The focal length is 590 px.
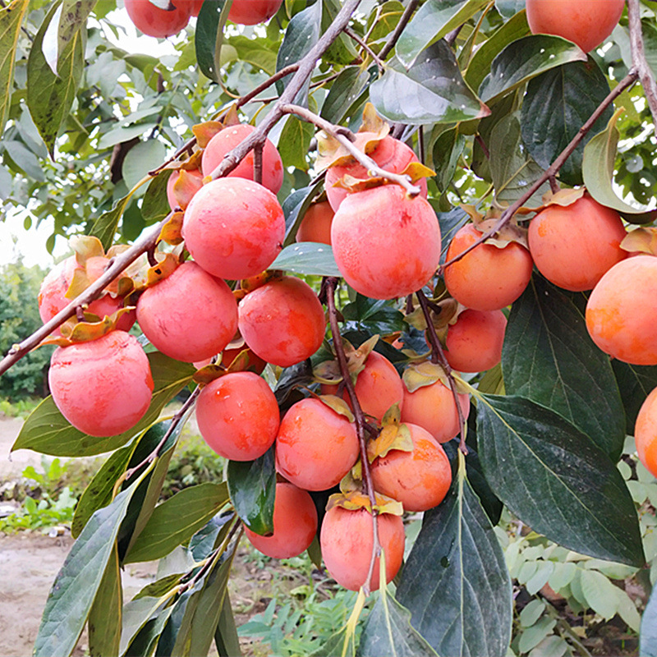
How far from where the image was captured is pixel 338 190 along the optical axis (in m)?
0.39

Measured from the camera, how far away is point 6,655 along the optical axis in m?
2.44

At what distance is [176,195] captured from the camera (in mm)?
408

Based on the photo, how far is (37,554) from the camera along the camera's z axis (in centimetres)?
349

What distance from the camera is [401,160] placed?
1.31 ft

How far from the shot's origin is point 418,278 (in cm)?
35

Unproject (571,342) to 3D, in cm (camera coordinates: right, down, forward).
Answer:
(20, 1, 49)

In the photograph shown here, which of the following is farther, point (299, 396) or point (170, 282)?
point (299, 396)

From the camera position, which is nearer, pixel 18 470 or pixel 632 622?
pixel 632 622

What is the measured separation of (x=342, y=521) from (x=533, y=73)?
35 centimetres

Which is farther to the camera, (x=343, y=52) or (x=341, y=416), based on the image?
(x=343, y=52)

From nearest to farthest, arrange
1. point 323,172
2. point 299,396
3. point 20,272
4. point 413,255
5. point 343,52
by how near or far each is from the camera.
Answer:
point 413,255 < point 323,172 < point 299,396 < point 343,52 < point 20,272

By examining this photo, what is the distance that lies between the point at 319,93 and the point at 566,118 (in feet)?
2.30

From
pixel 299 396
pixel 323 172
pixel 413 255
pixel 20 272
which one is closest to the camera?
pixel 413 255

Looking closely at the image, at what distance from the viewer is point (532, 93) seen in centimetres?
48

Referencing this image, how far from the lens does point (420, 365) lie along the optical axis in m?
0.53

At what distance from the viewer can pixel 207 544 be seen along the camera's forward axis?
0.69 m

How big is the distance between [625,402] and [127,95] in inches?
85.8

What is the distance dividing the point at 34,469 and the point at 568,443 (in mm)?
4812

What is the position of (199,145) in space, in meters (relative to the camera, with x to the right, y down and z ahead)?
(-0.10, -0.15, 0.48)

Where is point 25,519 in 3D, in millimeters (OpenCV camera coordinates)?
(-1941, 1225, 3811)

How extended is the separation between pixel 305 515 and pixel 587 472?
0.78ft

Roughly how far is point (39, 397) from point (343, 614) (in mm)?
7231
